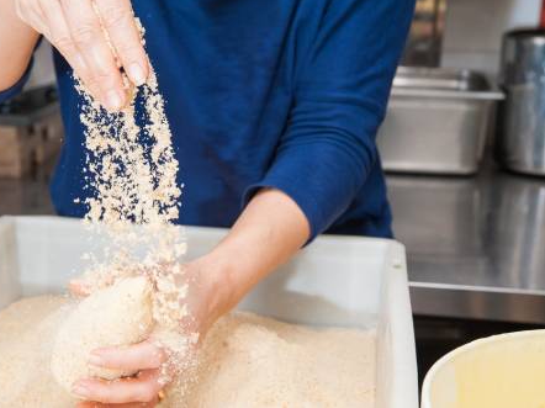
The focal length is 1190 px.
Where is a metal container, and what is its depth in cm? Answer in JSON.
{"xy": [437, 121], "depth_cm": 214.6}
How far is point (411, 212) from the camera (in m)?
2.003
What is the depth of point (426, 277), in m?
1.667
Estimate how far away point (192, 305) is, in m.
1.147
